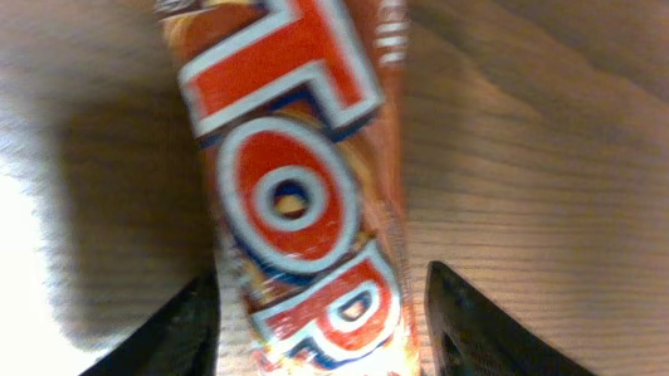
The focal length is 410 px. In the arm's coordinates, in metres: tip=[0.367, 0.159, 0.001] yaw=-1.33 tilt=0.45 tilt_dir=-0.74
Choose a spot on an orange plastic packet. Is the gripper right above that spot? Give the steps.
Orange plastic packet: pixel (281, 0)
Spot straight below the gripper: (308, 304)
Error right in the image ≈ -0.011 m
Error up in the image ≈ 0.063 m
Image right, in the arm's axes = (cos(yaw), sin(yaw)) = (cos(-1.33), sin(-1.33)) = (0.238, -0.971)
Image up, in the arm's axes = (-sin(yaw), cos(yaw)) = (0.971, 0.238)
Move = error right · image right + error up · image up = -0.011 · (0.238, -0.971) + 0.063 · (0.971, 0.238) = (0.059, 0.026) m
Target = tip + move = (0.367, 0.159) + (0.059, 0.026) = (0.426, 0.185) m
Distance to move = √(0.059² + 0.026²) = 0.064 m
Lined up (within 0.02 m)? 0.064 ≥ 0.02, so no
